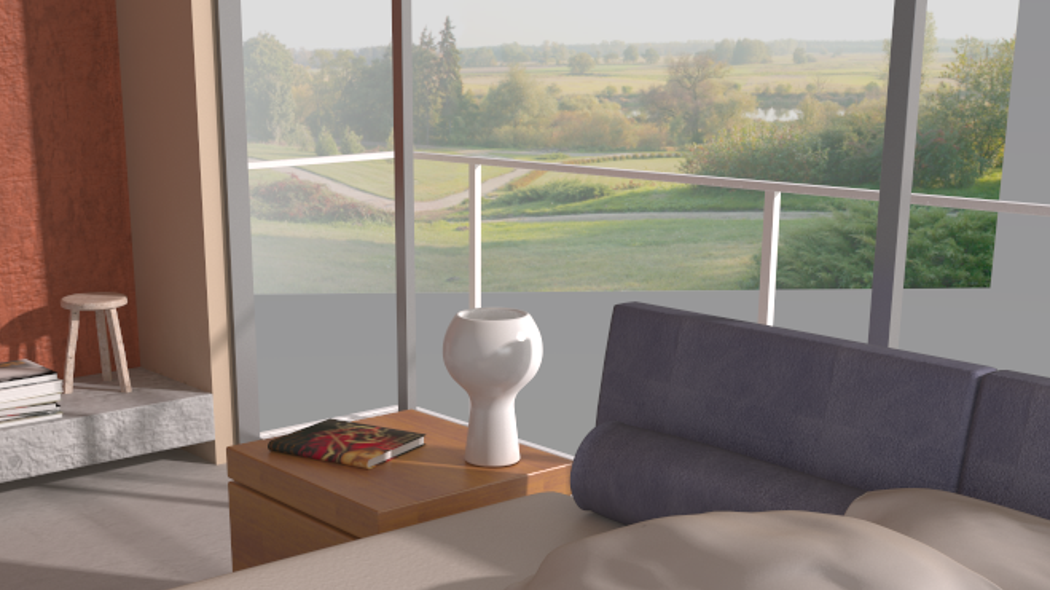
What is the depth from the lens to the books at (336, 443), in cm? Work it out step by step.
Opposite edges: (267, 441), (424, 437)
True size across the view ≈ 37.2 cm
Size in the image = √((424 - 267)² + (441 - 437)²) = 157 px
Focal length ≈ 1410 px
Distance = focal length · true size / size in the image = 1410 · 37.2 / 157 = 334.1 cm
